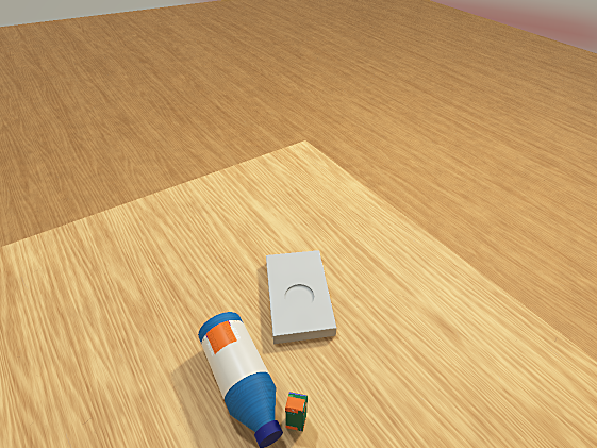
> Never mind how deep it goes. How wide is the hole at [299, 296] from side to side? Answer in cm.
4.6
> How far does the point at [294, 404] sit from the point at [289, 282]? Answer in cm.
21.1
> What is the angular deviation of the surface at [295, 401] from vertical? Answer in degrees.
90
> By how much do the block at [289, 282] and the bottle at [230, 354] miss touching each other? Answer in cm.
3.1
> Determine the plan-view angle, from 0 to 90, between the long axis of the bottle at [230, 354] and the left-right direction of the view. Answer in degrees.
62
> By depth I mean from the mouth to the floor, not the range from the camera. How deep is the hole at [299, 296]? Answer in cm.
0.4
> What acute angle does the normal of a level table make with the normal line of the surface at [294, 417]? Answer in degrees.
90
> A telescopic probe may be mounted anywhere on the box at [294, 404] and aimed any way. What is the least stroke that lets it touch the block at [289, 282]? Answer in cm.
9.9
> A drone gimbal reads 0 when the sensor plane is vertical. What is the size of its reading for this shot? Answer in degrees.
43
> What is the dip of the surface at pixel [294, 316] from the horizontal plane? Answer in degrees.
0
